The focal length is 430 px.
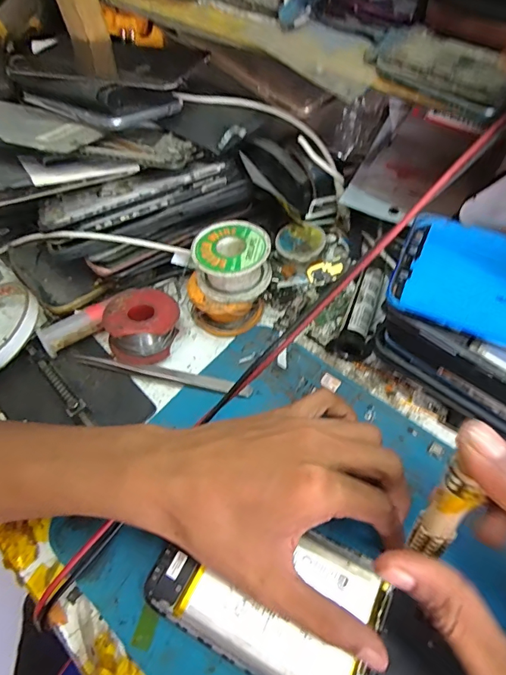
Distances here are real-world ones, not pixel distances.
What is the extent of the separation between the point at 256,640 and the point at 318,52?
32.2 cm

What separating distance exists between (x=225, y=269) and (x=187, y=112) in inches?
5.89

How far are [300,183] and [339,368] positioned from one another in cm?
14.7

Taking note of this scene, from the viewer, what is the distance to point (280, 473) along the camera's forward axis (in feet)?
0.635

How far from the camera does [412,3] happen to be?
0.238 meters

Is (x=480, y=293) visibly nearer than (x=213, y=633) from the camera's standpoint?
No

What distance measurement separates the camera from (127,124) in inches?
12.39

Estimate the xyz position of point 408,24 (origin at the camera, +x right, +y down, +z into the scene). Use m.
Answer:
(0.087, -0.176, 0.243)

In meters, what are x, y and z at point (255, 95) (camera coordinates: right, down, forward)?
(0.002, -0.188, 0.335)

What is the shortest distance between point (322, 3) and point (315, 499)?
0.955 ft

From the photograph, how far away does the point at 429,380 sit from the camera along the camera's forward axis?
0.841ft

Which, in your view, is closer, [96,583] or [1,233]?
[96,583]

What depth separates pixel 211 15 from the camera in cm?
29.5

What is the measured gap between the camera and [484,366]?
0.220 metres

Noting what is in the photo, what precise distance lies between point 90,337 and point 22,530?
13.5cm

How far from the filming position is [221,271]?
0.930 feet

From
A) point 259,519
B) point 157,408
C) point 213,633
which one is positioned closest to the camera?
point 259,519

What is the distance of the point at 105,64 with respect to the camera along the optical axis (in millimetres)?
391

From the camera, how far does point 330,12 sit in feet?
0.880

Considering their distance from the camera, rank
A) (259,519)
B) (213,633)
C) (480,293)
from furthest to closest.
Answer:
(480,293) → (213,633) → (259,519)

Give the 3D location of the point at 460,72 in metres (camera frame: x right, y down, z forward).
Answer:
(0.102, -0.130, 0.212)

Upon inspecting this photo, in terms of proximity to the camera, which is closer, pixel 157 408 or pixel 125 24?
pixel 157 408
